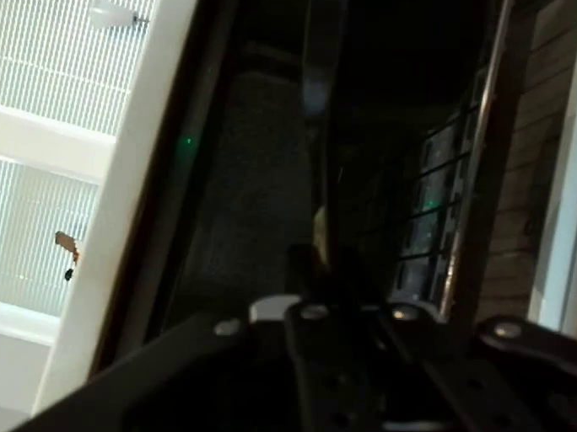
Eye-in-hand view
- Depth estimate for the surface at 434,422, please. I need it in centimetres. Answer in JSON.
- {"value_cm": 10.1}
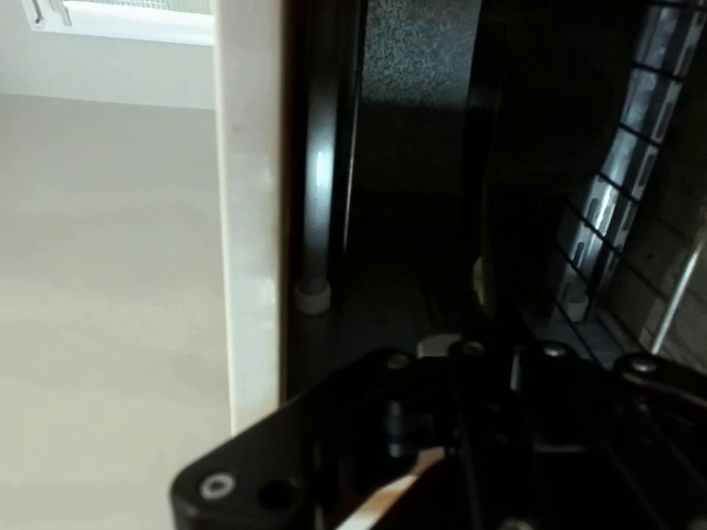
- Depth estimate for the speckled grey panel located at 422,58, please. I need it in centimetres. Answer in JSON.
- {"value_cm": 34.5}
